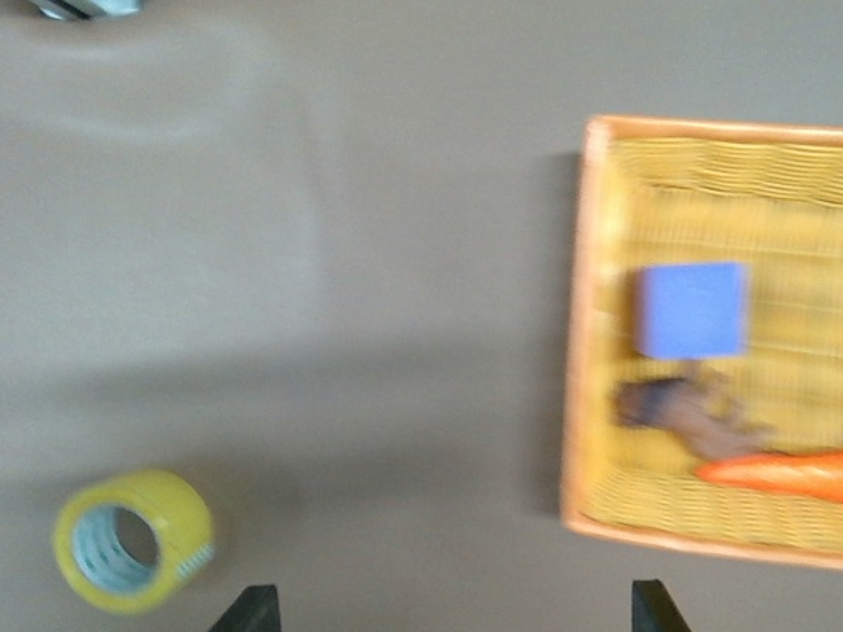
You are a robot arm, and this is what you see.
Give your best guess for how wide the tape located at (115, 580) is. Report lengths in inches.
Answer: 4.9 inches
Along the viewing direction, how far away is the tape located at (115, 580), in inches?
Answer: 20.1 inches
